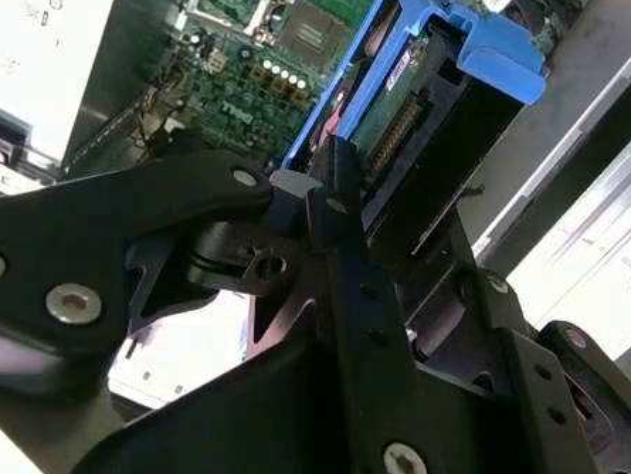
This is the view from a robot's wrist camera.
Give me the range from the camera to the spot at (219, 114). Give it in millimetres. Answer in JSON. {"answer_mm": 456}
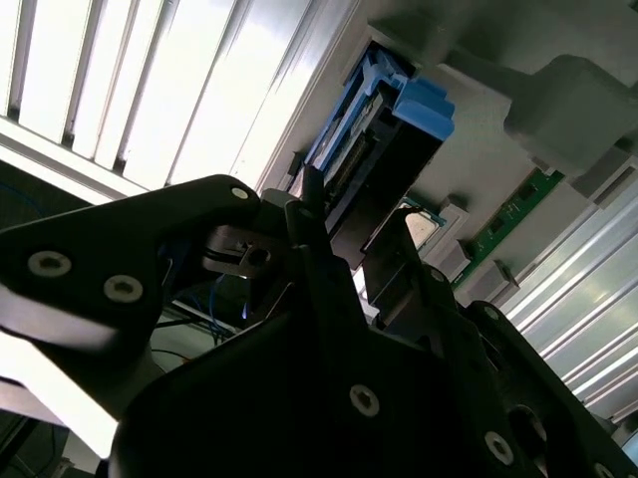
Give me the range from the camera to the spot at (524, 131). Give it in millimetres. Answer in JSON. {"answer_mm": 122}
